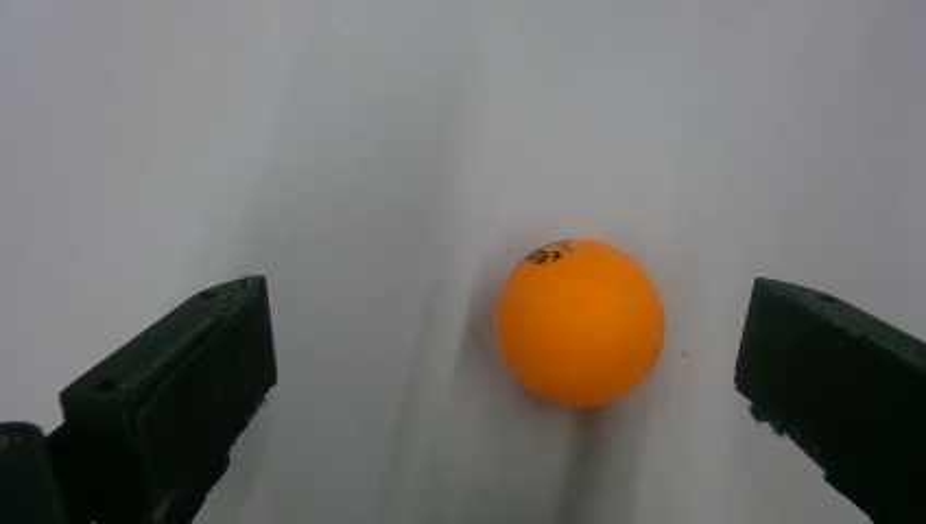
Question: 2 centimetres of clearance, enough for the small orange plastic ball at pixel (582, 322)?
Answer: No

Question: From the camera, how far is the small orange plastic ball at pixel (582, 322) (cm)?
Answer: Around 10.3 centimetres

